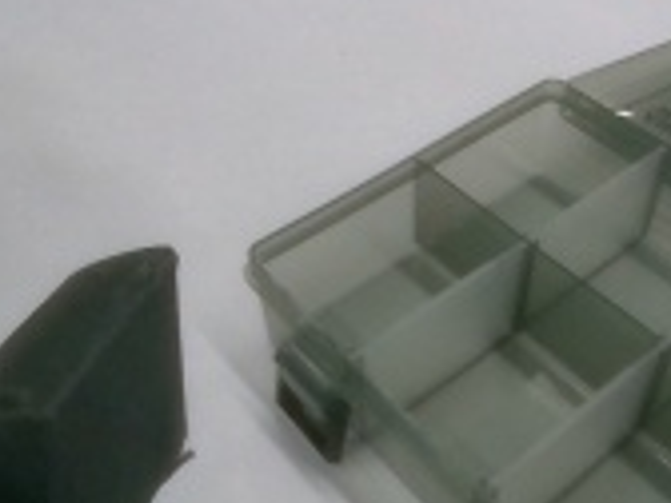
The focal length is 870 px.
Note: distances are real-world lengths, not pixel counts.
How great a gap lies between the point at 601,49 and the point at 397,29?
0.091 meters

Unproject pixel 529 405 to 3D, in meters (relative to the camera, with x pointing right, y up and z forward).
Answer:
(0.057, -0.045, 0.251)

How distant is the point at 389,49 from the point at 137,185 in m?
0.129

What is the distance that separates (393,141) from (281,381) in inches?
5.14

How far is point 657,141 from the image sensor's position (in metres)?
0.266

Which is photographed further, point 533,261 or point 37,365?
point 533,261

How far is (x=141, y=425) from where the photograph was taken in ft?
0.278

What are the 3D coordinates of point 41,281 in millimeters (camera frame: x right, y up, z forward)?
(-98, -10, 297)

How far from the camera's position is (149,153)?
341mm

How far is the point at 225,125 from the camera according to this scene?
0.351 meters

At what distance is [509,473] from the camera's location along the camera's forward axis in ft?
0.634

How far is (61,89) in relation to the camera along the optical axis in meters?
0.372

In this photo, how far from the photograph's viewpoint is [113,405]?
7.7 centimetres

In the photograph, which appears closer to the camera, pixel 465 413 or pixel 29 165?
pixel 465 413

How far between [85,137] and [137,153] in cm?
2.5

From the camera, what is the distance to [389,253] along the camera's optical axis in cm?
28.7

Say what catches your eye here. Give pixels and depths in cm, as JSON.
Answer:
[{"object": "box", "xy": [533, 365], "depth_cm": 26.0}]

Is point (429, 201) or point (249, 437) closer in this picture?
point (249, 437)
